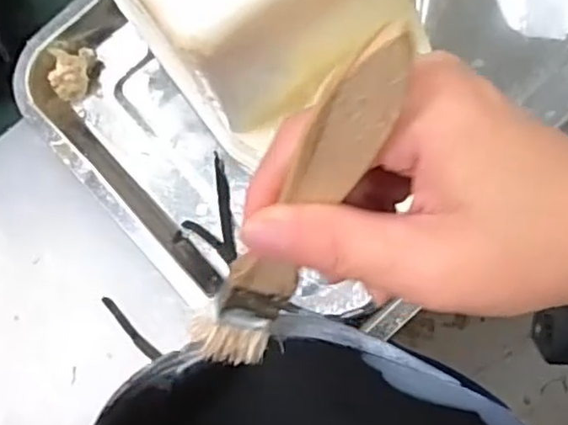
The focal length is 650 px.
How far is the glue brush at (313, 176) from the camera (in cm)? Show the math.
Edge pixels: (404, 26), (221, 361)
Physical span across the line of sight ≈ 11.0 cm
Span in the image = √((404 - 221)² + (361 - 26)²) = 382 px
Distance from the camera = focal length · physical span / span in the image = 650 · 11.0 / 382 = 18.7 cm
